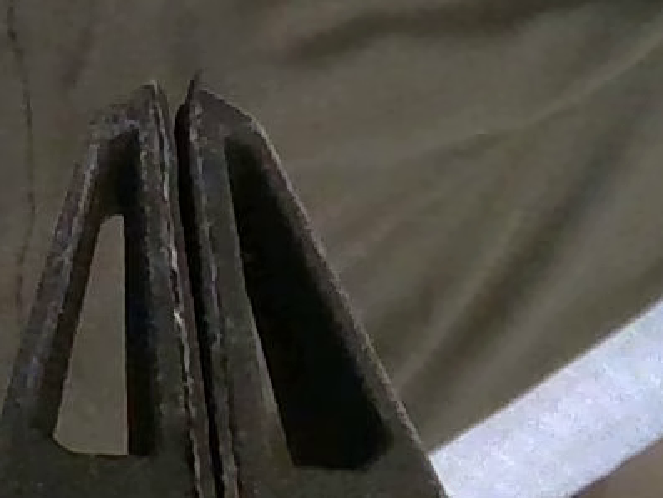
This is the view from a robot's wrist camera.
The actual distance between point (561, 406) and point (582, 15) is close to 0.109 m.
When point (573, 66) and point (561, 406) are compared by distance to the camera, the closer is point (573, 66).
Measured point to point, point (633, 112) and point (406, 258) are 0.079 m apart.
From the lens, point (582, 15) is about 0.233 m away.
